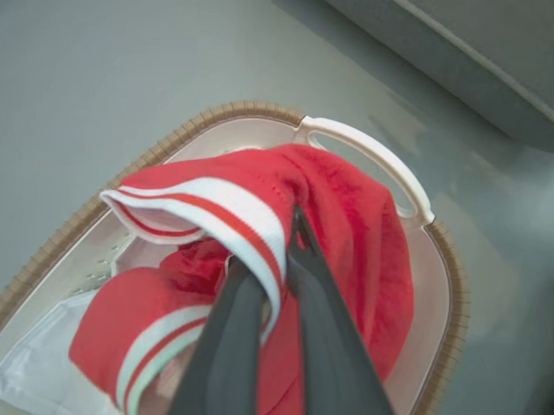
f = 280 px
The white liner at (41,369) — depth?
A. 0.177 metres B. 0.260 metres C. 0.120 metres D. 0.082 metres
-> A
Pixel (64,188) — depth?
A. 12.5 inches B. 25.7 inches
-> A
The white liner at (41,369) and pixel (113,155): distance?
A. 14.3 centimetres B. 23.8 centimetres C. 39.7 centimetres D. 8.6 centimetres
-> B
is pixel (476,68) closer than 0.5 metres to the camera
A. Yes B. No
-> A
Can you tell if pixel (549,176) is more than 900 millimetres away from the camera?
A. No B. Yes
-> A
